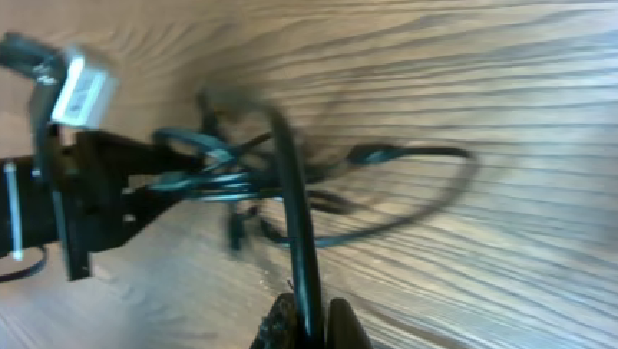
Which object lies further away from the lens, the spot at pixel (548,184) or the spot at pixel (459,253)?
spot at pixel (459,253)
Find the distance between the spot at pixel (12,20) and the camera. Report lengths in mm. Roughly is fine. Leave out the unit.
666
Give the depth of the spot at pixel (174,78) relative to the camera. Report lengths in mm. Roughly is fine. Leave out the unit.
439
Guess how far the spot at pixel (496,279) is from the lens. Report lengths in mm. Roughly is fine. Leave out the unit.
268
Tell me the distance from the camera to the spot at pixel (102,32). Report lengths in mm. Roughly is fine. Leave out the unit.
510
